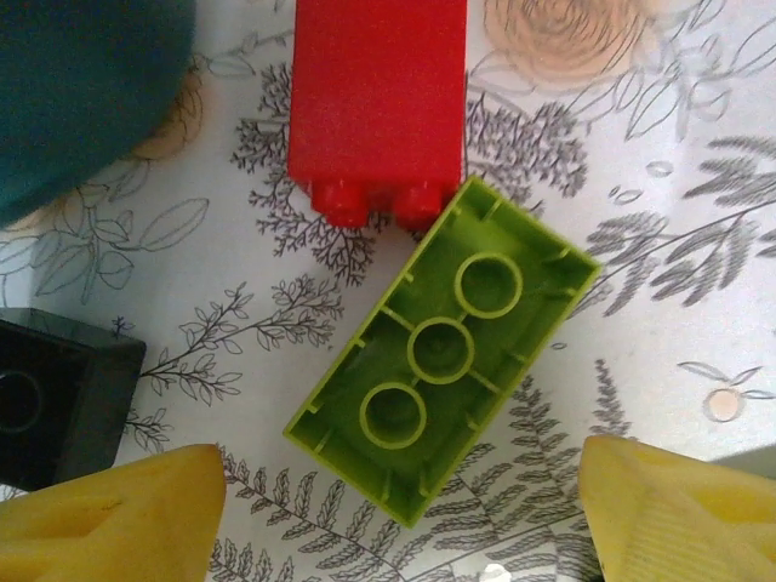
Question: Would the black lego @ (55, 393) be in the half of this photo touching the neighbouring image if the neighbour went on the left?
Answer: yes

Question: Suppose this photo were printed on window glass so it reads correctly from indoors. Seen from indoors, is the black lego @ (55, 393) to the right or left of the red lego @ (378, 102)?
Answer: left

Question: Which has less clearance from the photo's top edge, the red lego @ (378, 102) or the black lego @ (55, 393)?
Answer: the red lego

